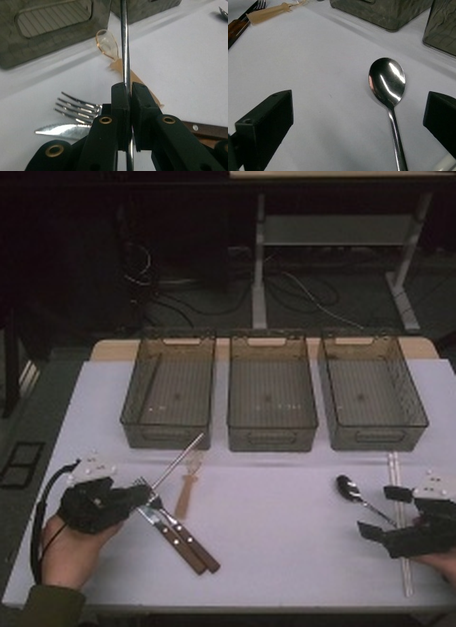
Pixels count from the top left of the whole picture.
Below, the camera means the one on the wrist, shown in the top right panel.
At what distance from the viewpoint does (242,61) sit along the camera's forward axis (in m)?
0.225

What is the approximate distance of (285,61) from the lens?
0.210 m

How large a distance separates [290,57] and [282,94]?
0.471ft

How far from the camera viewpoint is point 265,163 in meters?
0.065

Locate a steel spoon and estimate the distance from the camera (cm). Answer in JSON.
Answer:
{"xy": [387, 80], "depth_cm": 15.0}

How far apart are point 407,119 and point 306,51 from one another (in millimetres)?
155

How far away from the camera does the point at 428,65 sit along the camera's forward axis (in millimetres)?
169

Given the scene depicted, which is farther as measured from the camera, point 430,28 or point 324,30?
point 324,30

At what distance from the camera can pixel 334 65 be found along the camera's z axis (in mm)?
190

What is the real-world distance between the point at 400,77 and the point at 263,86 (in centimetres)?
15.7

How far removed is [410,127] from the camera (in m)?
0.130

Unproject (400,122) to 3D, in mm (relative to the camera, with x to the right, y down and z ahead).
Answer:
(50, 32, 133)

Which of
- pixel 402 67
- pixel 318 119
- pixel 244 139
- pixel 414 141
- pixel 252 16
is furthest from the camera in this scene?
pixel 252 16

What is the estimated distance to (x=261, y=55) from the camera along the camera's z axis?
22.6 cm

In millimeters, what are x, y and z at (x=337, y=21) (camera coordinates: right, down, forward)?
(-8, -107, 257)

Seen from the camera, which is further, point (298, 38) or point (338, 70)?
point (298, 38)

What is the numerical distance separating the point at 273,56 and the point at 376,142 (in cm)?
18.0

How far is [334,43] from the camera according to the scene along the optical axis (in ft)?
0.719
